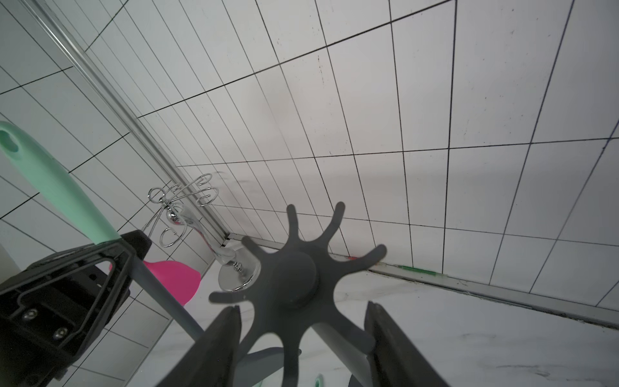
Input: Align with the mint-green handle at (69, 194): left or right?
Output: Left!
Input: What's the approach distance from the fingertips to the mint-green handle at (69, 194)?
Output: Roughly 6.9 cm.
